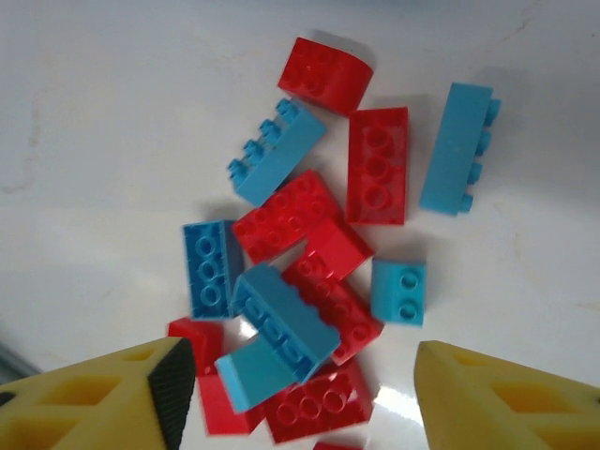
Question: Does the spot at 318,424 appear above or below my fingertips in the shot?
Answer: Below

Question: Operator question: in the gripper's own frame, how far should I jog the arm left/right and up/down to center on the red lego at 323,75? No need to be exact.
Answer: Right 1 cm, up 5 cm

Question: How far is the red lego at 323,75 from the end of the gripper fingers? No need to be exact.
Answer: Around 17 cm

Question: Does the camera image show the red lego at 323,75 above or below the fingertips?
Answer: Above

